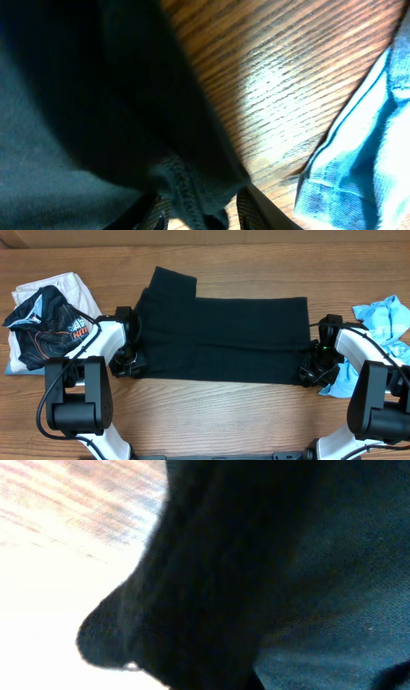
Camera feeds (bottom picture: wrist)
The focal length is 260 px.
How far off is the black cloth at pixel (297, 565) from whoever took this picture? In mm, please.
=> 76 mm
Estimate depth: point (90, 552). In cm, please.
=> 8.5 cm
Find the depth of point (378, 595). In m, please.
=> 0.079 m
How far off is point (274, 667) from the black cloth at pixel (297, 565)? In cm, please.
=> 5.2 cm
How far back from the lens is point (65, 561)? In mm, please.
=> 91 mm
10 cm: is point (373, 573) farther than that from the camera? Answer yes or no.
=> No
